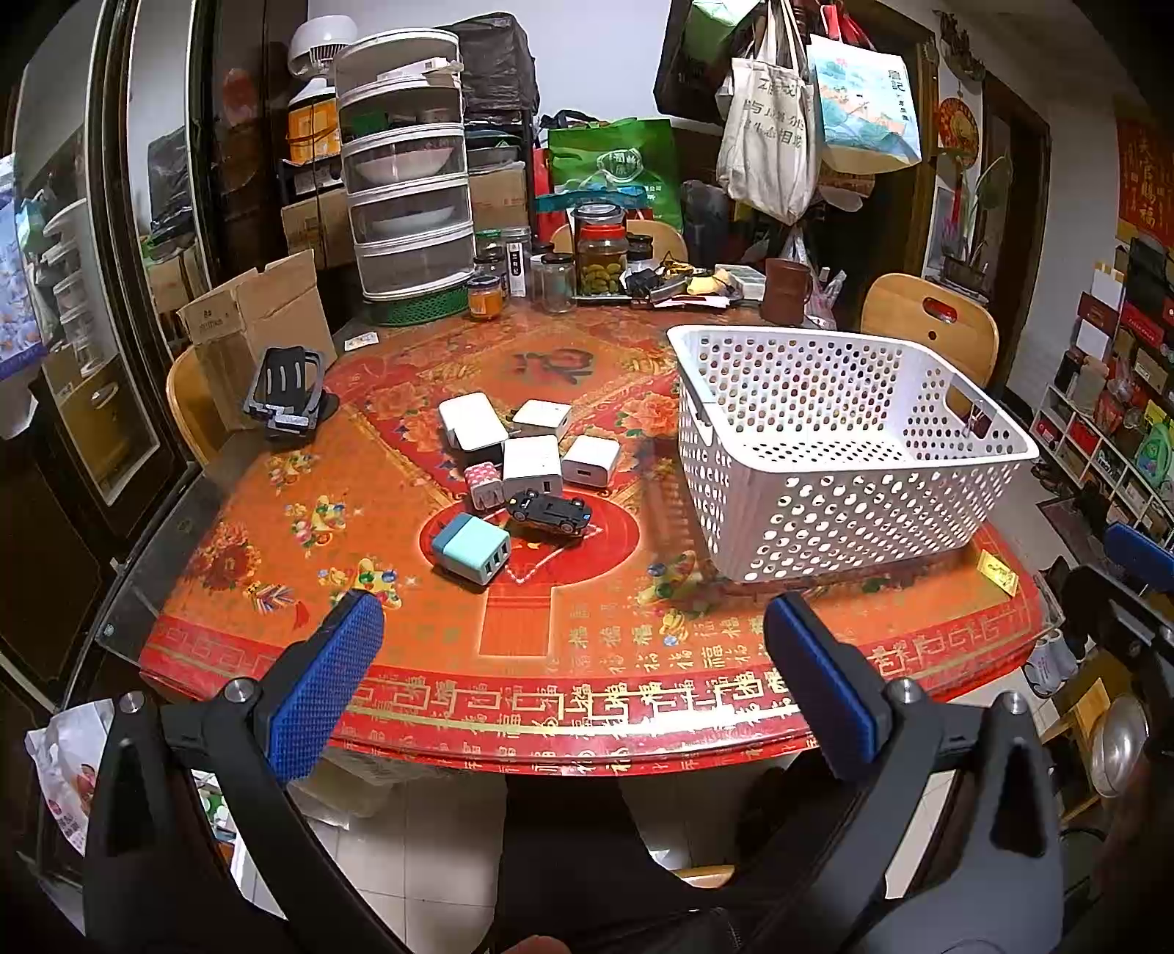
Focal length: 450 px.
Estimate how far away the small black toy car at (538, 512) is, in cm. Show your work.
Physical size ≈ 6.9 cm
Edge pixels: (506, 505), (590, 523)
Apparent size = √((590 − 506)² + (523 − 505)²) = 86 px
Distance = focal length × physical size ÷ apparent size = 450 × 6.9 ÷ 86 = 36.1 cm
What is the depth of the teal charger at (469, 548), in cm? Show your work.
Physical size ≈ 4.6 cm
Edge pixels: (457, 576), (483, 520)
Apparent size = √((483 − 457)² + (576 − 520)²) = 62 px
Distance = focal length × physical size ÷ apparent size = 450 × 4.6 ÷ 62 = 33.4 cm
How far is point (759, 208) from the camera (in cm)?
88.7
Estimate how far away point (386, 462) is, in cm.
45.1
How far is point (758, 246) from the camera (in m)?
1.056
